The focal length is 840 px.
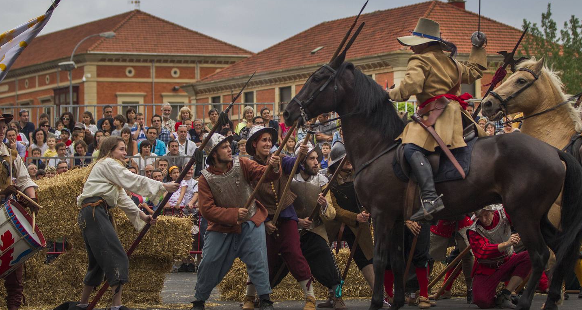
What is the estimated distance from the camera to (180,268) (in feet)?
48.9

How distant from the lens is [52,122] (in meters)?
27.6

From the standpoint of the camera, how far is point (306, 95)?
8710mm

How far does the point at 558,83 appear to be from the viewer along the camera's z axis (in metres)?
9.77

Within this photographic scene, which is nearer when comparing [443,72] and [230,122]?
[443,72]

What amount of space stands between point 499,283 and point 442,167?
328cm

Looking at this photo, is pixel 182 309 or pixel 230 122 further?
pixel 230 122

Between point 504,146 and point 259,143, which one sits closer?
point 504,146

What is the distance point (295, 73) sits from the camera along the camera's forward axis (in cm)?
4138

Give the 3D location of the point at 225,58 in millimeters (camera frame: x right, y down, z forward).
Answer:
(-4439, -6583, 57002)

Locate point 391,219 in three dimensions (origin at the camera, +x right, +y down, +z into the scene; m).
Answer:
(1.02, 0.65, 8.49)

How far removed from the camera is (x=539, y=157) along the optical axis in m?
8.05

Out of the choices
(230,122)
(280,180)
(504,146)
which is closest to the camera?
(504,146)

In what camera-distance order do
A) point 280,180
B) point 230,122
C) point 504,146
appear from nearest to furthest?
1. point 504,146
2. point 280,180
3. point 230,122

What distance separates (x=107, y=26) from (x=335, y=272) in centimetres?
5361

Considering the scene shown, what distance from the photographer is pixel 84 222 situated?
8.95 meters

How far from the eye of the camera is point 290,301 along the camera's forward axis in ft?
35.4

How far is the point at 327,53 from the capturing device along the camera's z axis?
4143cm

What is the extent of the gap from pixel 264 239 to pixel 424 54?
105 inches

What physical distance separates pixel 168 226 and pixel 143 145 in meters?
5.06

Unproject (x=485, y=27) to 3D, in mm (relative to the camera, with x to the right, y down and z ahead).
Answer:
(9443, -6219, 40916)

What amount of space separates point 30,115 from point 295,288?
14581mm

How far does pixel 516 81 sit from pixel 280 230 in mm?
3195
